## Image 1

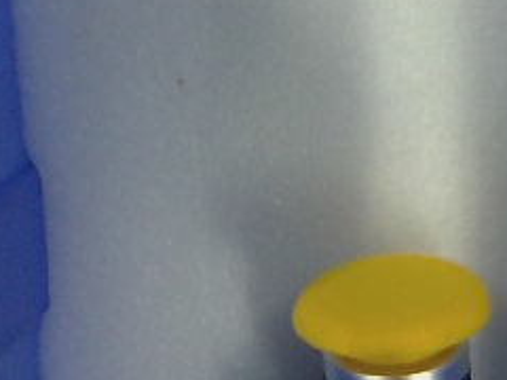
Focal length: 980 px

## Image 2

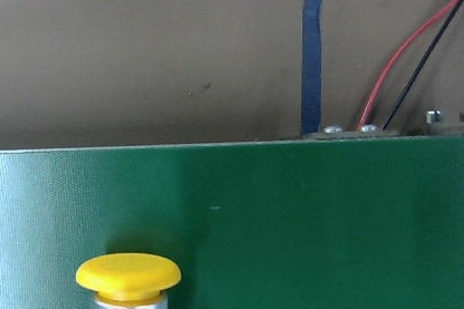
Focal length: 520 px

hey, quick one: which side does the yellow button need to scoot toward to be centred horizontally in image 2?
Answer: right
